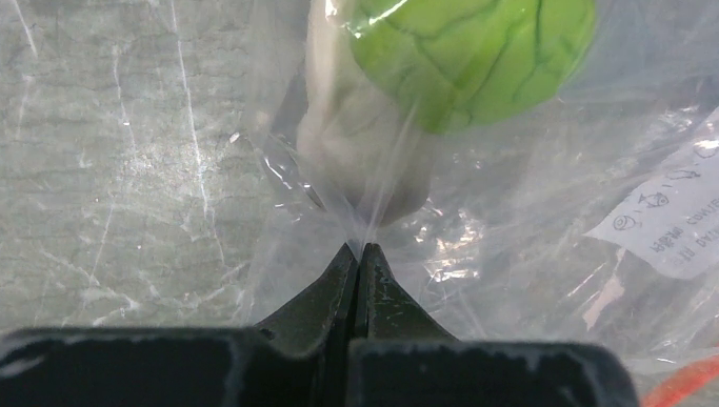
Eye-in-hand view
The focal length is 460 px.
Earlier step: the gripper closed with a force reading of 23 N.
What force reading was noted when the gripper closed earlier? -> The force reading was 23 N.
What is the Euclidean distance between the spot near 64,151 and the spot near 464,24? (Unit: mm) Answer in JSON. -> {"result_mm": 153}
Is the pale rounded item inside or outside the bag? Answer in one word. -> Inside
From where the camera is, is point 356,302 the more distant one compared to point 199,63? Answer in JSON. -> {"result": false}
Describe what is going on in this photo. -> Dark gripper jaws at the bottom of the view meet at a crumpled see-through bag. A bright green, veined piece and a pale, rounded piece show through it near the top. The surface to the left is grey and streaked with pale scratches, and a bit of something orange-red shows in the bottom right corner.
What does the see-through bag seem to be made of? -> Clear, thin plastic
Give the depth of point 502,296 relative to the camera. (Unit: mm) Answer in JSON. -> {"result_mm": 238}
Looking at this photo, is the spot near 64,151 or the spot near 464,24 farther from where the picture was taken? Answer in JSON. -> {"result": "spot near 64,151"}
